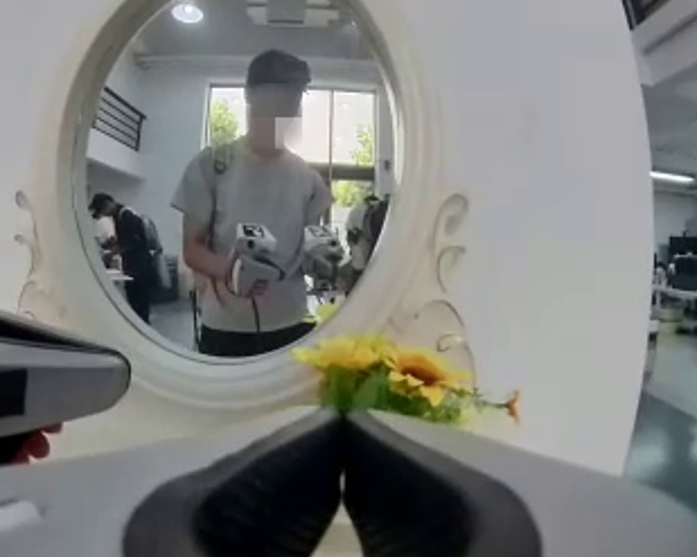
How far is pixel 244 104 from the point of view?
1.334 ft

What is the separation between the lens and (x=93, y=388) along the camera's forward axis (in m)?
0.125

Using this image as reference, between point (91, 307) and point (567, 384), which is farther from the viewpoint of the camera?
point (567, 384)

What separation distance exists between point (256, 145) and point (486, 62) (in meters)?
0.331

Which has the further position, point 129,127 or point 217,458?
point 129,127

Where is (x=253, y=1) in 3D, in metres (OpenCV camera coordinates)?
(-0.134, -0.387, 0.377)

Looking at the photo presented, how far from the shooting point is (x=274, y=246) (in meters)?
0.426

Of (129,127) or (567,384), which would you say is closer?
(129,127)

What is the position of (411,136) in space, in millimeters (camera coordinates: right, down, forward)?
(76, -167, 377)

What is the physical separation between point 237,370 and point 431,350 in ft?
0.784

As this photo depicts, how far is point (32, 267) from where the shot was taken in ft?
1.215

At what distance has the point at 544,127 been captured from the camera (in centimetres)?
40.6

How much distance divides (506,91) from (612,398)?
50.8 cm

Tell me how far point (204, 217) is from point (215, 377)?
204 millimetres

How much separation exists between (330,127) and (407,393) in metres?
0.330

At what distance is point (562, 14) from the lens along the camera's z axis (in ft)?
1.307

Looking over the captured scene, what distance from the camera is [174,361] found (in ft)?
1.327

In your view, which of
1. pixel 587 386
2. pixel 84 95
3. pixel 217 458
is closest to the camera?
pixel 217 458

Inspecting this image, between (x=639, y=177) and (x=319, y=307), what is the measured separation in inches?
21.67

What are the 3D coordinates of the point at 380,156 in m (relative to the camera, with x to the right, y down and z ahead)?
(0.041, -0.156, 0.417)

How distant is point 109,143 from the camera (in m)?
0.391

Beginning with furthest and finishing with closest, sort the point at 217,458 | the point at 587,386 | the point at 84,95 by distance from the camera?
the point at 587,386 → the point at 84,95 → the point at 217,458

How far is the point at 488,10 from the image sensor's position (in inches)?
14.93
